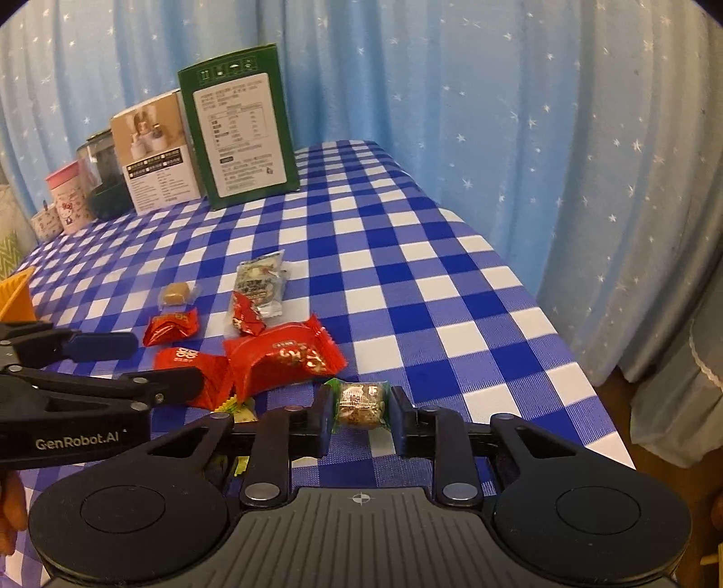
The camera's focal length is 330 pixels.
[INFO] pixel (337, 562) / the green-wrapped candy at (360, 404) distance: 9 cm.
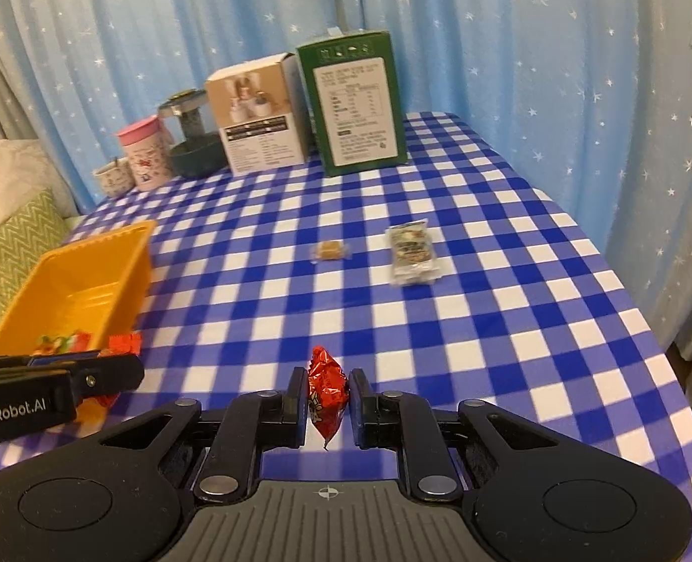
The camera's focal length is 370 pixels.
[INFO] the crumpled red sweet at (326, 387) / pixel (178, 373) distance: 24 cm.
